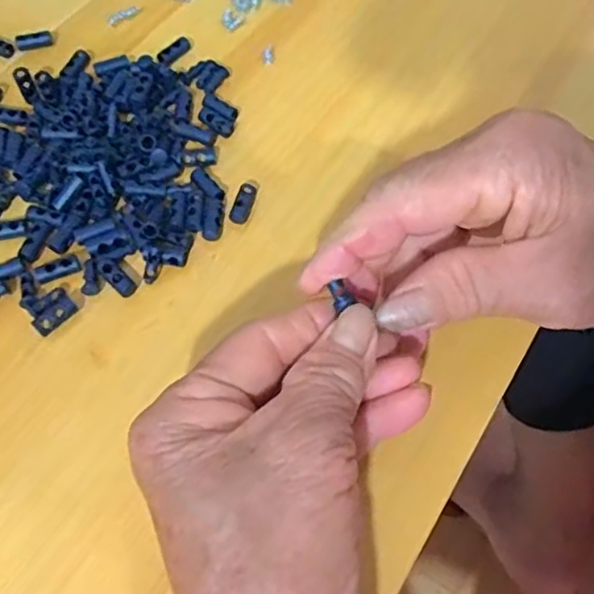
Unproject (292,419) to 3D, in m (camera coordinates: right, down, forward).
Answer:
(-0.001, 0.034, 0.181)

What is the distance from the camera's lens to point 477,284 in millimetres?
207

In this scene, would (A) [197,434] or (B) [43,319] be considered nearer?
(A) [197,434]

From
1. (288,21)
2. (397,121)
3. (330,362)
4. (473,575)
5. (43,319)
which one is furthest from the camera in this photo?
(473,575)

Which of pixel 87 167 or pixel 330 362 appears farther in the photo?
pixel 87 167

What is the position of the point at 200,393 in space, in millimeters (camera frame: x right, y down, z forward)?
(-29, 29, 191)

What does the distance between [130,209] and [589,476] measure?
1.501 ft

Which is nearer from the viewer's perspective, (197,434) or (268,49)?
(197,434)

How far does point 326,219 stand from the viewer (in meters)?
0.289

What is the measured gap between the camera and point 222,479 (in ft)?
0.562

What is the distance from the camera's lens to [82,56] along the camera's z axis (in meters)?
0.343

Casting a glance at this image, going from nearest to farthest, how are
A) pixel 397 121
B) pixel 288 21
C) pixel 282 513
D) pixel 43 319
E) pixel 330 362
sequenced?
pixel 282 513 < pixel 330 362 < pixel 43 319 < pixel 397 121 < pixel 288 21

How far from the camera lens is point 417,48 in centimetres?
33.9

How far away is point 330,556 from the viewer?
0.163 meters

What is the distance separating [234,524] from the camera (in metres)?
0.165

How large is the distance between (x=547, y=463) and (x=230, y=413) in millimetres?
459

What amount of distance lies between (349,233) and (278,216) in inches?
3.45

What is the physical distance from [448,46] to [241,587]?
0.950 feet

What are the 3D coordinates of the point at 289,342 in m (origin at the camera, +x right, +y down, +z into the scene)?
(-0.002, 0.015, 0.212)

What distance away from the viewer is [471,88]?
1.080 ft

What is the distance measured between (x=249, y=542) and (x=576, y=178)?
139 millimetres

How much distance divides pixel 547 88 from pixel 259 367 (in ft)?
0.777

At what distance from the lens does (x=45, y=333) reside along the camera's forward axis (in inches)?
10.50
